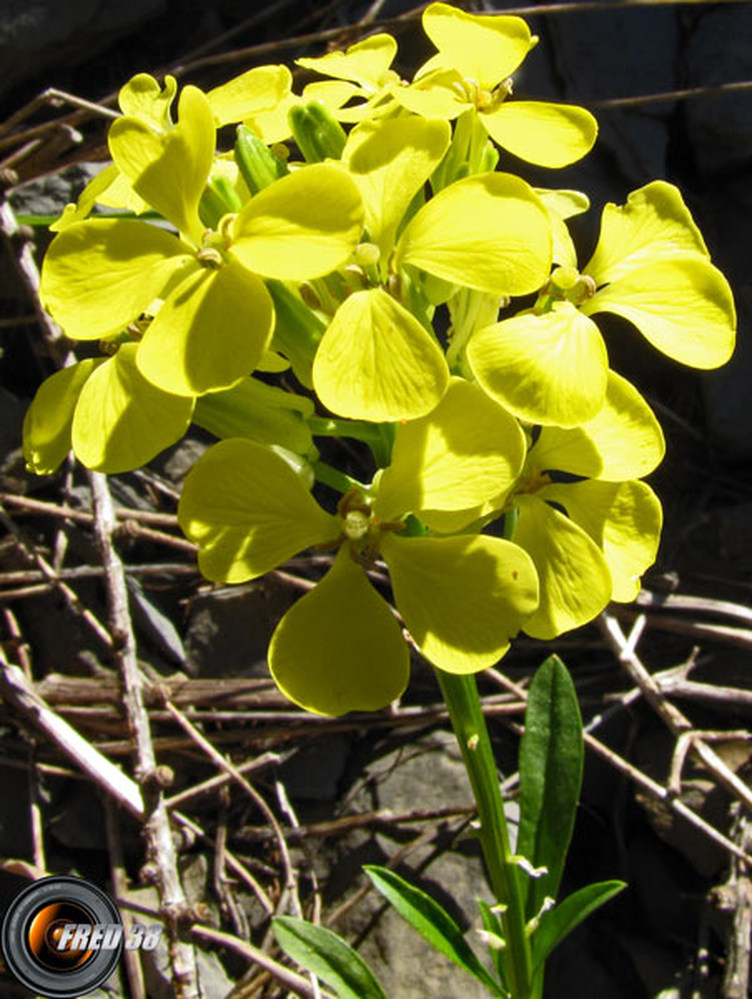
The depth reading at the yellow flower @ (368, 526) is 8.5 cm.
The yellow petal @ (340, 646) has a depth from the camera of 8.4 cm.
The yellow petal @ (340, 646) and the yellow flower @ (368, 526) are 0.8 cm apart.
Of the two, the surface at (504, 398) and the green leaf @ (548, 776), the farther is the green leaf @ (548, 776).
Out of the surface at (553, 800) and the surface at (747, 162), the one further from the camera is the surface at (747, 162).
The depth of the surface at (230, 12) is 14.0 cm.
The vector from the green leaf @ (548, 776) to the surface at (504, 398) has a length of 3.7 cm.
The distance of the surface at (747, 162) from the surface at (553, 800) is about 6.4 cm.
